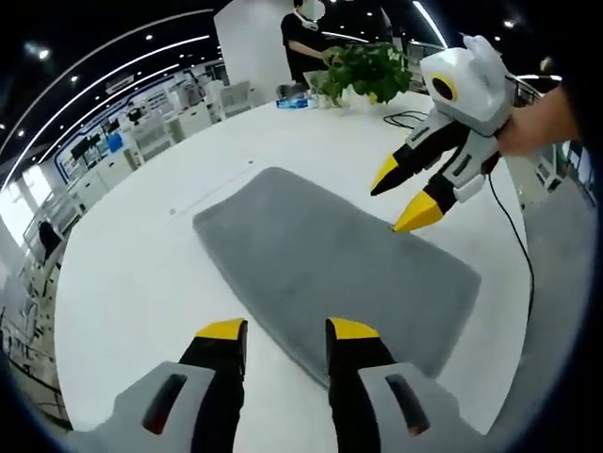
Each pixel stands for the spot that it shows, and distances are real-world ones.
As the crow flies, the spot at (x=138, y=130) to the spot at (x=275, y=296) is 2656 millimetres.
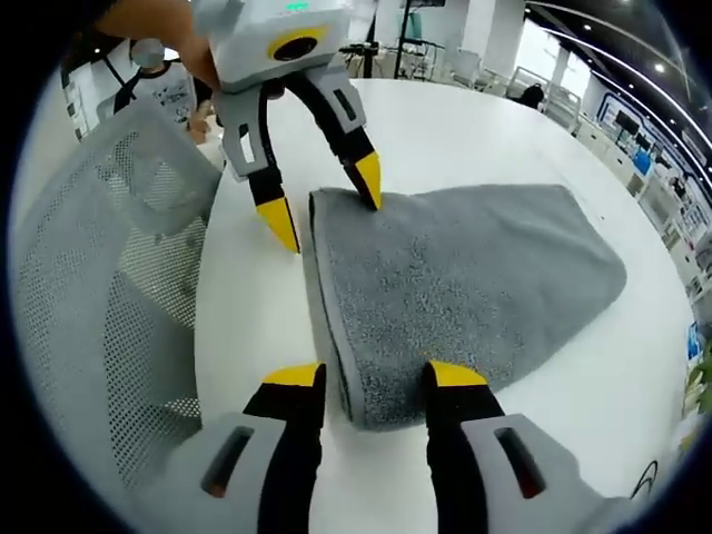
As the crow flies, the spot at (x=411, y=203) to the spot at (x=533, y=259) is 129 millimetres.
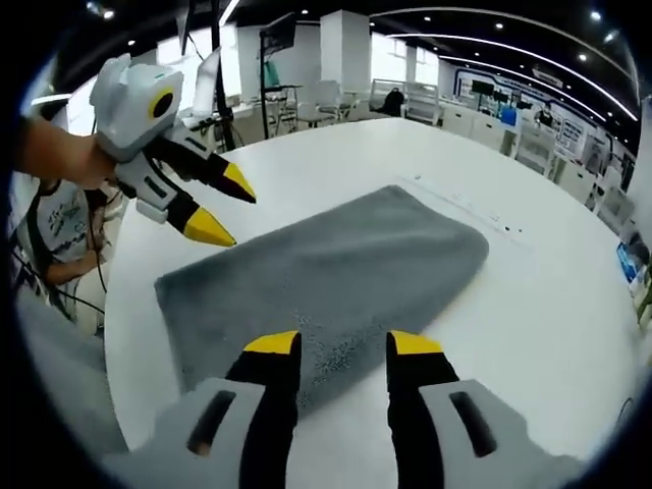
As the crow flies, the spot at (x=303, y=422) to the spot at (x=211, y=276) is 181 millimetres.
